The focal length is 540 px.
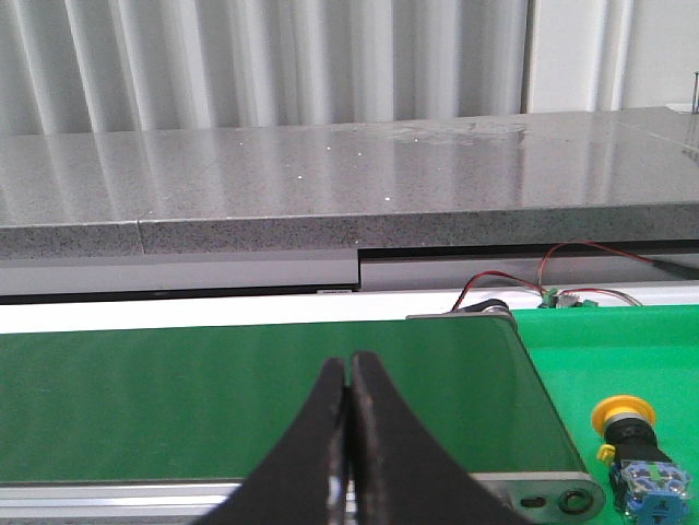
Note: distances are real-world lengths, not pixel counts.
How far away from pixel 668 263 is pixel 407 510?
0.623 meters

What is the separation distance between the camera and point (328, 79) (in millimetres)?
1007

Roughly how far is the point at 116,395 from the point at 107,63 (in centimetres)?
90.3

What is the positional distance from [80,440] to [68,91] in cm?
98.1

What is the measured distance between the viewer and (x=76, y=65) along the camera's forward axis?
1062 millimetres

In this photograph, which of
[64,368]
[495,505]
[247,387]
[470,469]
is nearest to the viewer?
[495,505]

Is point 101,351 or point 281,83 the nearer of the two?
point 101,351

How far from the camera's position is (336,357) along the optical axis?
0.360 metres

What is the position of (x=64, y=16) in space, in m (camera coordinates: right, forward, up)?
(-0.532, 1.027, 0.440)

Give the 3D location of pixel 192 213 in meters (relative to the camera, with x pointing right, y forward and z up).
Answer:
(-0.165, 0.581, 0.039)

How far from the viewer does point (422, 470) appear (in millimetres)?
71

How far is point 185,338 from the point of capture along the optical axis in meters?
0.392

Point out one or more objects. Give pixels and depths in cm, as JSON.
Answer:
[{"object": "bright green mat", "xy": [623, 350], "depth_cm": 46.8}, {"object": "button", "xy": [639, 451], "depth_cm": 32.7}, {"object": "green conveyor belt", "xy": [252, 399], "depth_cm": 32.4}]

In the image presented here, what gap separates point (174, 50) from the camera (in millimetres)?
1016

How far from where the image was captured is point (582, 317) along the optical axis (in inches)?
18.50

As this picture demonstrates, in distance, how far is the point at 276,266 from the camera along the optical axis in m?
0.599

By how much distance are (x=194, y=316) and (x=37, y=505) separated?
30.1 cm

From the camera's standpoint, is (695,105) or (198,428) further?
(695,105)
